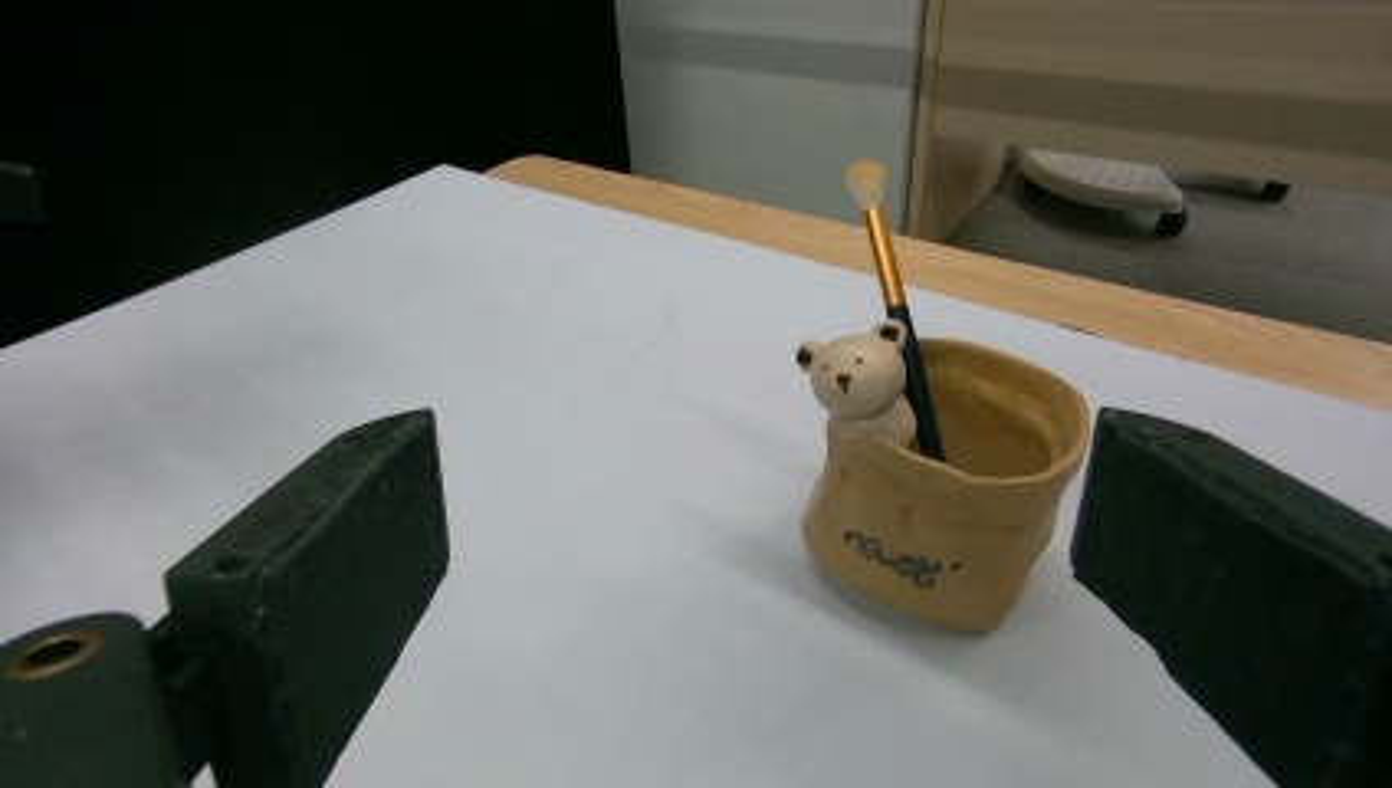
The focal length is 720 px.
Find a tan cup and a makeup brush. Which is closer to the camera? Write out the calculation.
Tan cup: pixel (930, 533), depth ≈ 21.8 cm
Makeup brush: pixel (920, 398), depth ≈ 24.2 cm
Depths: 21.8 < 24.2
Closer to the camera: tan cup
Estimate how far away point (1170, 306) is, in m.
0.418
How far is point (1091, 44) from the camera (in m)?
1.201
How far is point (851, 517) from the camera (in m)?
0.238
